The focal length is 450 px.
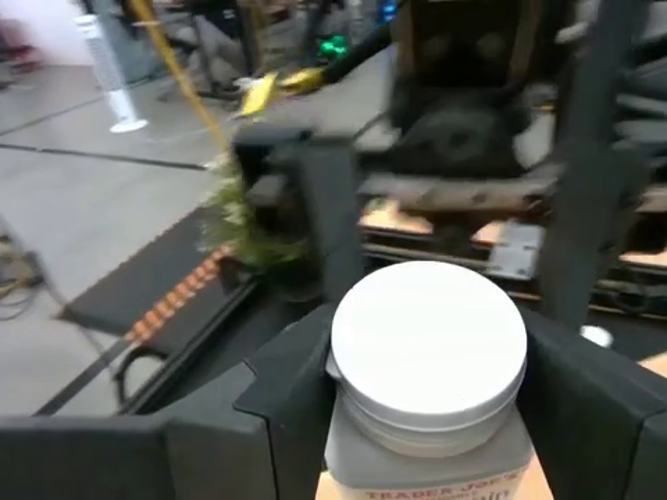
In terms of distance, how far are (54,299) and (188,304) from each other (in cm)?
66.3

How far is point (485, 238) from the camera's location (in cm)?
60.9

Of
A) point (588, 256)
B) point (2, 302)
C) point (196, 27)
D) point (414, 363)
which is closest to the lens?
point (414, 363)

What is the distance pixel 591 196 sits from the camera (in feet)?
0.469

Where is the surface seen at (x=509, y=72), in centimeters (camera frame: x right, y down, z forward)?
(6.7, -6.8, 16.6)

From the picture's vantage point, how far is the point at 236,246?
0.480 metres

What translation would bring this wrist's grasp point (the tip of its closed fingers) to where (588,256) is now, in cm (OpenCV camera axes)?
(5.9, -1.8, 2.7)

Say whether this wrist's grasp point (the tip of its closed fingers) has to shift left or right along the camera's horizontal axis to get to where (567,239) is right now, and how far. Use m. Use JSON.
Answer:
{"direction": "right", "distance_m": 0.054}

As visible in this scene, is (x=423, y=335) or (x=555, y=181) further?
(x=555, y=181)

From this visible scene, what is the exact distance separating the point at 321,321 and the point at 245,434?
0.044 m

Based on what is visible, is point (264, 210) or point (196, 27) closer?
point (264, 210)

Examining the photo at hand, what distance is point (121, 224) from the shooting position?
8.633 feet

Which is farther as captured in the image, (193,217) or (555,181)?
(193,217)

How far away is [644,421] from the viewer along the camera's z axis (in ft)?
0.177

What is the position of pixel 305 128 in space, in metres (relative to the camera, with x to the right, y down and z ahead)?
(-0.011, -0.049, 0.183)

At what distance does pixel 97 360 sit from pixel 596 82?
1.917 meters

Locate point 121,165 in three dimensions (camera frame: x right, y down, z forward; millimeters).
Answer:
(-1510, -603, 3392)

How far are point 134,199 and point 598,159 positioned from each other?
10.020 feet

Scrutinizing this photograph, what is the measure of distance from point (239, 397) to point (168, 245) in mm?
2452

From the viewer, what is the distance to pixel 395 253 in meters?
0.604

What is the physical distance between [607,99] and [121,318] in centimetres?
205.0

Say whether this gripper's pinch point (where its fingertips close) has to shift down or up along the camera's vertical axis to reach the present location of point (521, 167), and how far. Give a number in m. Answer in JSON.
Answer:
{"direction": "up", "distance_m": 0.053}

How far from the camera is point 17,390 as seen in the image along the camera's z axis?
168.2 centimetres

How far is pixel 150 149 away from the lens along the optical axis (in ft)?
11.798

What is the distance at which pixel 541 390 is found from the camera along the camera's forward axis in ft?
0.272

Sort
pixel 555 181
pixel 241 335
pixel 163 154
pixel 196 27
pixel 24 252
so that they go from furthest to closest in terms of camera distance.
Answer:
pixel 196 27 → pixel 163 154 → pixel 24 252 → pixel 241 335 → pixel 555 181

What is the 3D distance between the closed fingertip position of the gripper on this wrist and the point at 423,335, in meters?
0.021
